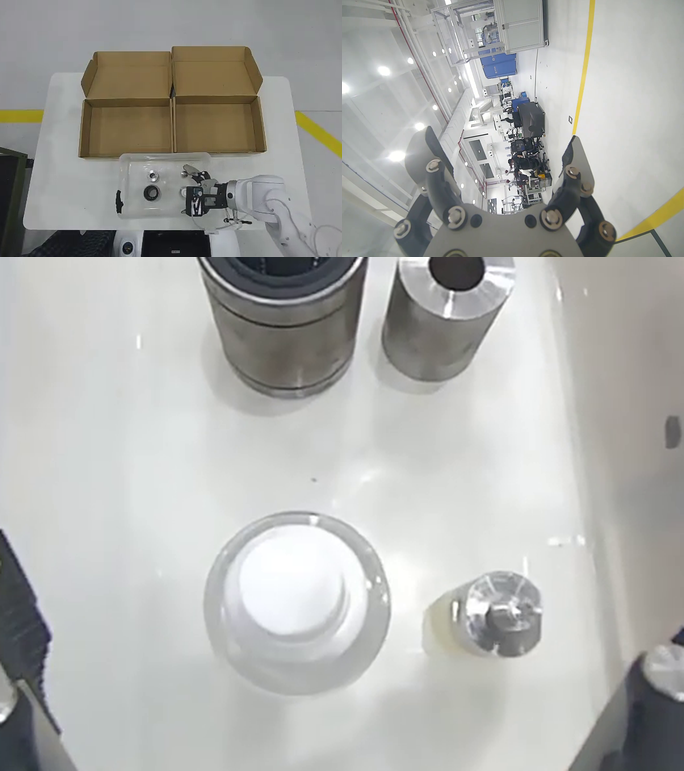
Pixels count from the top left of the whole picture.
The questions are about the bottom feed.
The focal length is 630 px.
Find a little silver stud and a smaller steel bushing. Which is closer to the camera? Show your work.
Little silver stud: at (500, 615), depth: about 17.7 cm
Smaller steel bushing: at (448, 302), depth: about 19.8 cm
Depths: 17.7 < 19.8
Answer: little silver stud
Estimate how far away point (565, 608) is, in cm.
23.0
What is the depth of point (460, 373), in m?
0.249
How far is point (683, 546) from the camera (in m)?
0.187
